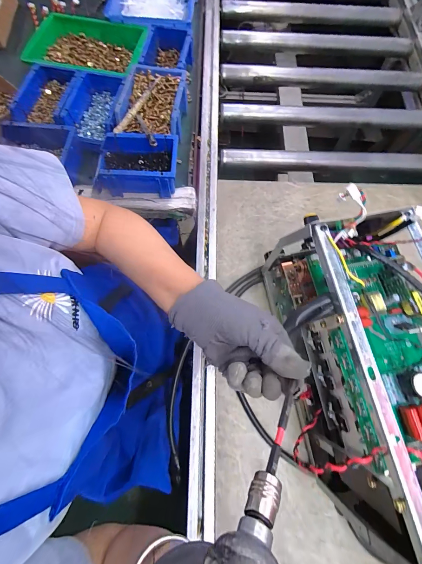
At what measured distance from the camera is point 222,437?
461 mm

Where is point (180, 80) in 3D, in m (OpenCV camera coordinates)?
(-0.064, -0.435, 0.554)

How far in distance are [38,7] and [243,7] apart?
61.6cm

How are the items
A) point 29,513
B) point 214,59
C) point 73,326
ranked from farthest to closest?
point 214,59 > point 73,326 > point 29,513

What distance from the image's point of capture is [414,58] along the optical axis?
775 millimetres

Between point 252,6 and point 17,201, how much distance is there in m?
1.022

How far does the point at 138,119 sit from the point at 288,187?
0.349 metres

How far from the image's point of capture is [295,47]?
78.0 centimetres

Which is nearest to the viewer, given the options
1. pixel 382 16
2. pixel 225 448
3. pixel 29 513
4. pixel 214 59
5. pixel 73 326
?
pixel 29 513

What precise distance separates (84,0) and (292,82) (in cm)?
66.2

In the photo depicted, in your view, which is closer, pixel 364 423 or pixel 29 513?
pixel 29 513

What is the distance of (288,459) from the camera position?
44.1cm

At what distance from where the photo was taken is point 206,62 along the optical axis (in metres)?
0.701

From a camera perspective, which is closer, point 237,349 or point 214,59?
point 237,349

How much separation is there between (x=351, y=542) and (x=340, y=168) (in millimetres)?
709

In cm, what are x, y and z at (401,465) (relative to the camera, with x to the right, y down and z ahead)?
(16.5, 15.6, 24.2)

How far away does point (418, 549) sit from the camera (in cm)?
23.1

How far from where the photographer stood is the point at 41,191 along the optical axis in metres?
0.303

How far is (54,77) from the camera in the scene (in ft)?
1.896

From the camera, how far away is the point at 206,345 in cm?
27.6

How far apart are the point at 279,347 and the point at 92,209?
0.280 m

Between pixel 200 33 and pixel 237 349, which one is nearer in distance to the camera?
pixel 237 349

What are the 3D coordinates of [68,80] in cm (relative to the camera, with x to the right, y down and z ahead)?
(-31.4, -44.6, 57.9)
